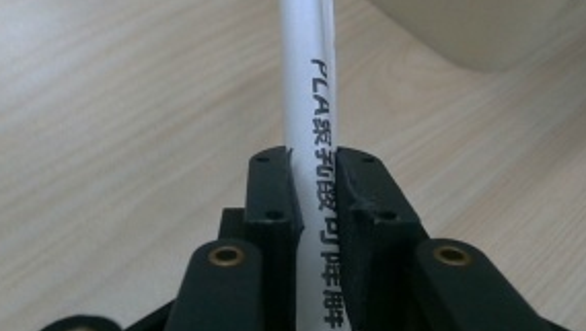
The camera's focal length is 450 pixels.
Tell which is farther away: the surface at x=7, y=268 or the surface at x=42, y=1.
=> surface at x=42, y=1
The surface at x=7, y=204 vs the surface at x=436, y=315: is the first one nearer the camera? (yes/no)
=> No.
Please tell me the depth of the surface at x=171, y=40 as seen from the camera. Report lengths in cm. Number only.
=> 22.3
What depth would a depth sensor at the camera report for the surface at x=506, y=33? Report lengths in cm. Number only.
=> 20.9
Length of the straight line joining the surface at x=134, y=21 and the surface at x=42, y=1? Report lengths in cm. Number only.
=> 5.2
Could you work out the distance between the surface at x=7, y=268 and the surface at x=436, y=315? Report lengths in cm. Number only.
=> 15.7
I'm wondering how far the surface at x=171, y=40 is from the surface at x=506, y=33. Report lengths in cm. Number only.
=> 16.1
